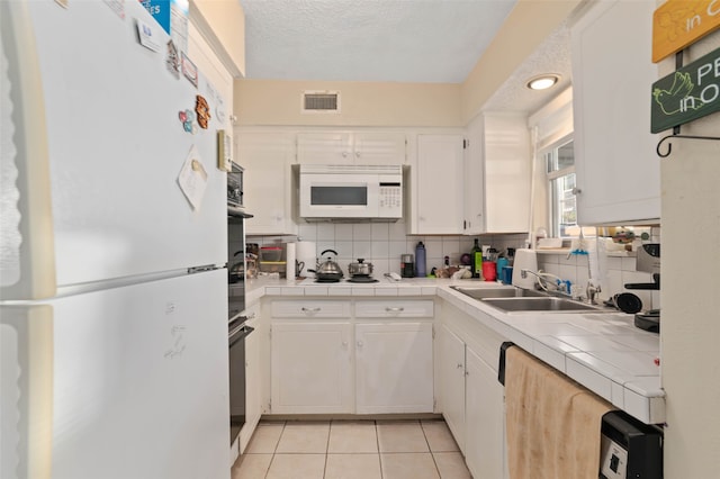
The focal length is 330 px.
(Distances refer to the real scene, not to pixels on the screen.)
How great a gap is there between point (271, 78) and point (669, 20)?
2.50 metres

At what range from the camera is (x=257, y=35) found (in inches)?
81.4

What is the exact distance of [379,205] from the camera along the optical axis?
2.52 m

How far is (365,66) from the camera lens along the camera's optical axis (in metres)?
2.42

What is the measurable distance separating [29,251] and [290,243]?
2.19 meters

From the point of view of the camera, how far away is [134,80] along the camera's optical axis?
59 cm

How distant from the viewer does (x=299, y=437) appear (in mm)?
2064

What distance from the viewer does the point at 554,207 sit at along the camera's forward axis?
2299mm

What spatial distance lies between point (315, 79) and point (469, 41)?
46.1 inches

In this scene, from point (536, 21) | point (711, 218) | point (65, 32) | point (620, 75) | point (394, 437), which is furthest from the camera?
point (394, 437)

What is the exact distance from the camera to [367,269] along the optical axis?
8.31ft

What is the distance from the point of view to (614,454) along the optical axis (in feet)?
2.22

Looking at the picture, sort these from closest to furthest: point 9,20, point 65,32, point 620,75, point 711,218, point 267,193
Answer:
point 9,20 < point 65,32 < point 711,218 < point 620,75 < point 267,193

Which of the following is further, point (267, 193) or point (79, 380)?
point (267, 193)

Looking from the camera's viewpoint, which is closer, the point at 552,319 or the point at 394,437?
the point at 552,319

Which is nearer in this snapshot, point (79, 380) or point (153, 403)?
point (79, 380)

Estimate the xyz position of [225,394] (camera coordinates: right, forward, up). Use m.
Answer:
(-0.42, 1.03, -0.49)

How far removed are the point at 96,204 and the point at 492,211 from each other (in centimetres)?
230

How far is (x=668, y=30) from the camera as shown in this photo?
2.01 feet

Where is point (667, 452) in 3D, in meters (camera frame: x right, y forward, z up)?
(0.57, 0.61, -0.40)

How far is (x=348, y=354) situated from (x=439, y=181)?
1.51 meters

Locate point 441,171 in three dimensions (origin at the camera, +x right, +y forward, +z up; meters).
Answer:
(0.66, 2.64, 0.55)

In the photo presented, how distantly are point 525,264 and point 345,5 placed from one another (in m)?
1.83
